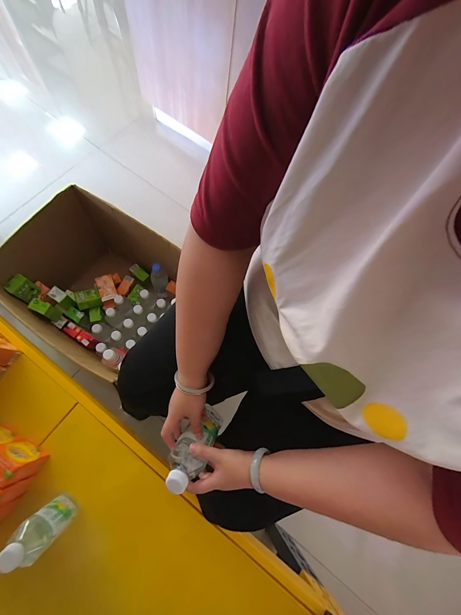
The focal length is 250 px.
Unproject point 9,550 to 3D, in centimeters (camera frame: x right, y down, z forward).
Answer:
(-33.5, 36.9, 32.3)

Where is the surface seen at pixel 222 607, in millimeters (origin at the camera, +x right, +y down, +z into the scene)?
(-18, 582, 449)

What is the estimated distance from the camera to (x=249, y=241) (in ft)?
1.00

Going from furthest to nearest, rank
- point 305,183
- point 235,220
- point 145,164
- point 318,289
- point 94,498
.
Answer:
1. point 145,164
2. point 94,498
3. point 235,220
4. point 318,289
5. point 305,183

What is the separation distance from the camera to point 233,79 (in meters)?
1.02

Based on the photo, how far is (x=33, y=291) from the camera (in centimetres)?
82.6

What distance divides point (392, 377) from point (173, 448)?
359 millimetres

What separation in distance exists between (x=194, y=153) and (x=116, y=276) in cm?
95.9

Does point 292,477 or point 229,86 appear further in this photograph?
point 229,86

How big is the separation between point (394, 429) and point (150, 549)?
1.902 ft

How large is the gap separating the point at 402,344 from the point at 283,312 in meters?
0.09

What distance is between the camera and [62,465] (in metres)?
0.53

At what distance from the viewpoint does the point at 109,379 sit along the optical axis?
0.61 m

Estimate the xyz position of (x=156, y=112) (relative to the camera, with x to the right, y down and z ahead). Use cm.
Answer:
(-46.0, -116.6, 152.3)

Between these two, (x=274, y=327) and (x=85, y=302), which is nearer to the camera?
(x=274, y=327)

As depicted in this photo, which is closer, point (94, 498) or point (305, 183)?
point (305, 183)

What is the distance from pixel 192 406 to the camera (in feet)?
1.27

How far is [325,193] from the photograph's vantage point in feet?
0.58

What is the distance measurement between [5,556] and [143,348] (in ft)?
1.21

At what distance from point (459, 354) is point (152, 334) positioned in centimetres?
44.8

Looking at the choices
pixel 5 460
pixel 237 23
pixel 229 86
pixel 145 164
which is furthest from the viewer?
pixel 145 164

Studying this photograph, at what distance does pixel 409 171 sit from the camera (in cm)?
15.4

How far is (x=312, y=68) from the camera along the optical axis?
0.16m
